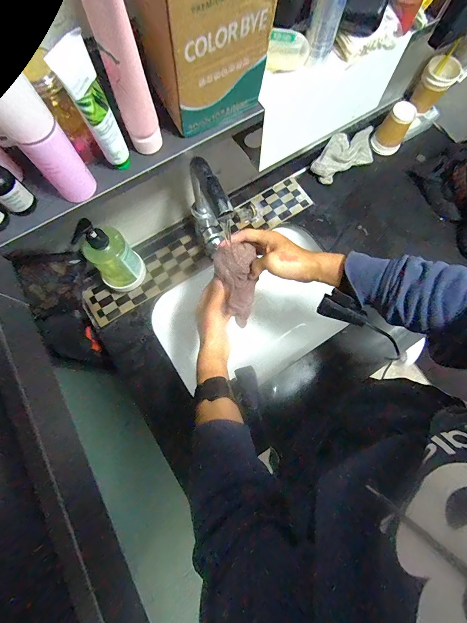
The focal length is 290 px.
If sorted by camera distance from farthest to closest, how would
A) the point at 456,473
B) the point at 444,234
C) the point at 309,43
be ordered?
1. the point at 444,234
2. the point at 309,43
3. the point at 456,473

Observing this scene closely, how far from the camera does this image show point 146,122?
0.292 m

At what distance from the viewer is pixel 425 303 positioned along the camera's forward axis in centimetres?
36.9

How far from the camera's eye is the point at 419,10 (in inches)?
14.77

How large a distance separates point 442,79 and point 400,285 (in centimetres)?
67.1

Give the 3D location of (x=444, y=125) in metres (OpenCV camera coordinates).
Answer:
(0.567, -0.498, 0.782)

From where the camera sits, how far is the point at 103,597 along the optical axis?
21.6 centimetres

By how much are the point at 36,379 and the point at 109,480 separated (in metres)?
0.355

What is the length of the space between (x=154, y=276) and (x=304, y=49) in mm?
482

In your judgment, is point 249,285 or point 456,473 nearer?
point 456,473

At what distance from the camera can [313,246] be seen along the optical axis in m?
0.728

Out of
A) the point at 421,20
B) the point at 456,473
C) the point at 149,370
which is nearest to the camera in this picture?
the point at 456,473

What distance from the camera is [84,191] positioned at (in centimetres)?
30.8

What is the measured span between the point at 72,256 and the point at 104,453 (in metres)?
0.368

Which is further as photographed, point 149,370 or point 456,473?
point 149,370

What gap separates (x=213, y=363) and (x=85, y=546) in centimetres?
29.3

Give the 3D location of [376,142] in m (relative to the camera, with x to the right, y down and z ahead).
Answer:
(0.375, -0.442, 0.764)

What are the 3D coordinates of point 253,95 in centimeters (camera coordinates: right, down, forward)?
(2.3, -24.6, 33.1)

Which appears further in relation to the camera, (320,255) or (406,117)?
(406,117)

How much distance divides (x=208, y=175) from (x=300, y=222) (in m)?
0.375

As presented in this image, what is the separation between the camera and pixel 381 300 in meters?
0.404

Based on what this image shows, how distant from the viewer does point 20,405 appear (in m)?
0.237

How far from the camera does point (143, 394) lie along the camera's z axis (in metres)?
0.611
